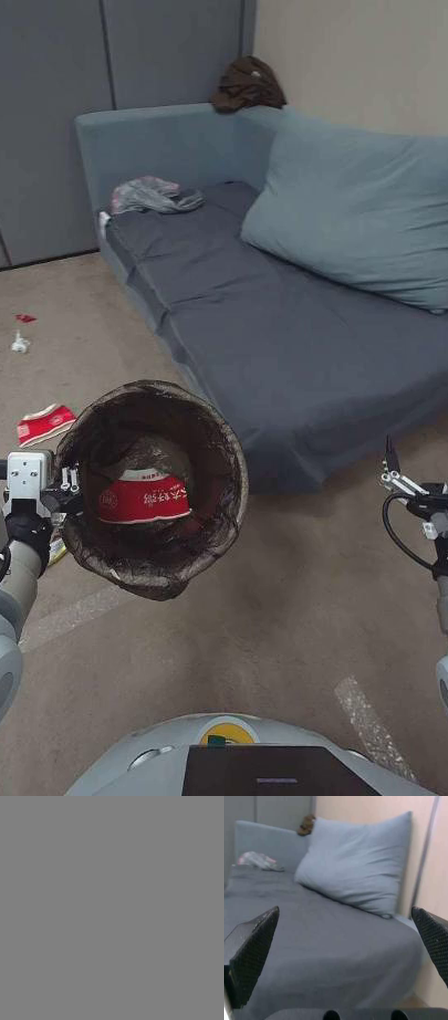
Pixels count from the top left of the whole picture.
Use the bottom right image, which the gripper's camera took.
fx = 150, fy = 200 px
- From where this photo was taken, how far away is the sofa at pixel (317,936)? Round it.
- About 0.48 m from the camera.
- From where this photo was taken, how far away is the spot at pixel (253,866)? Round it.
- About 1.16 m from the camera.
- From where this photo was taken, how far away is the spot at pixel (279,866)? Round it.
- About 1.27 m from the camera.
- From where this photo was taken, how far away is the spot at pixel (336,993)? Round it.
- About 0.40 m from the camera.
